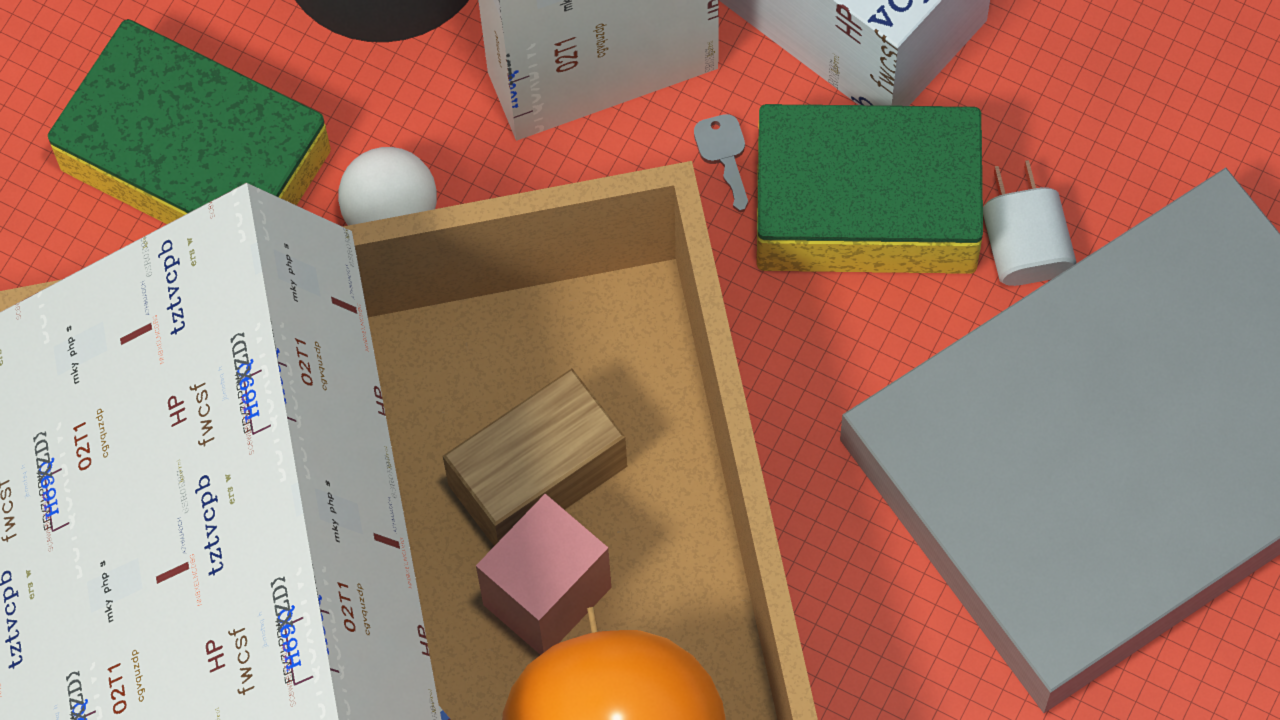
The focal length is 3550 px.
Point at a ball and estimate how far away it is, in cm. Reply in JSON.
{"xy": [385, 186], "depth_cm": 141.8}
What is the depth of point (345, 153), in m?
1.467
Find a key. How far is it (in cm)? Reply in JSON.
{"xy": [723, 151], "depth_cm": 146.1}
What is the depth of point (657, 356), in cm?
142.8
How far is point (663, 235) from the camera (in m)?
1.420
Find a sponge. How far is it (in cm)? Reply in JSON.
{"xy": [869, 188], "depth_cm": 141.6}
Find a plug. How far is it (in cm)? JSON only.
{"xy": [1028, 233], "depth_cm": 142.7}
